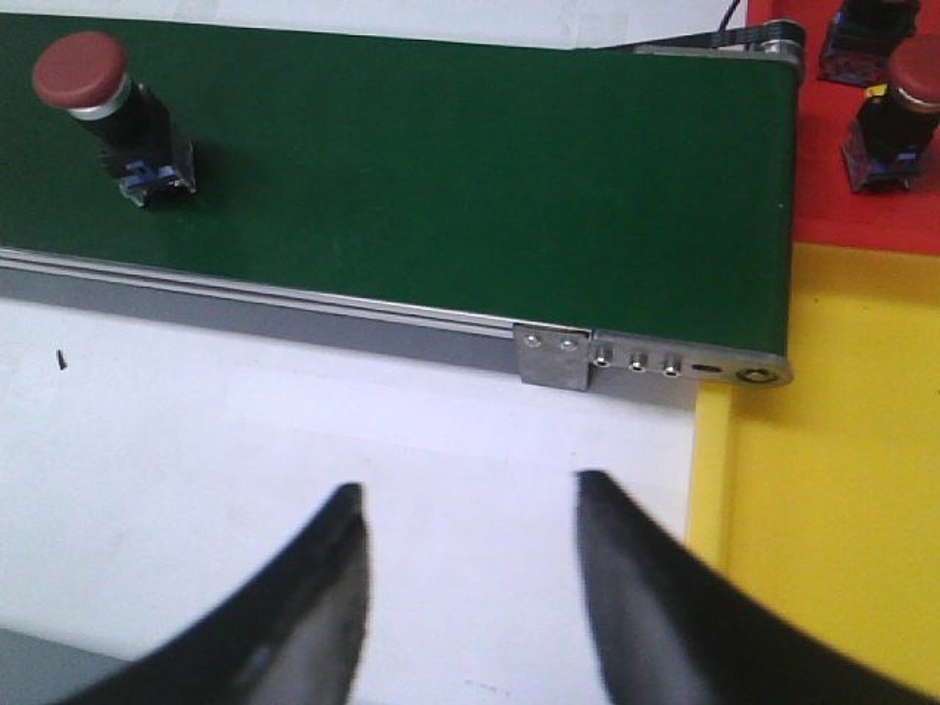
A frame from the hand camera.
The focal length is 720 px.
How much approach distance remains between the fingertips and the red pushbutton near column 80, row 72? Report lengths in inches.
8.3 inches
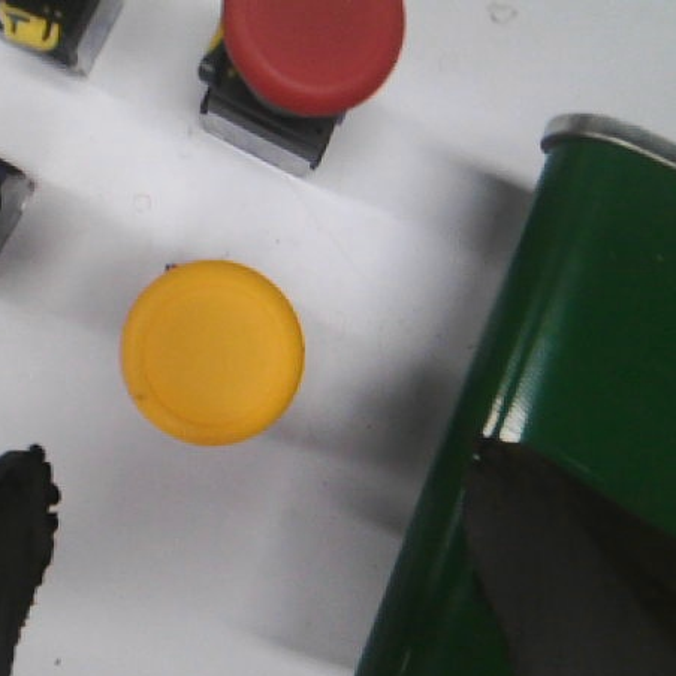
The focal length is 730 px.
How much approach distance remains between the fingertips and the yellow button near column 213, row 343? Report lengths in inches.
1.7 inches
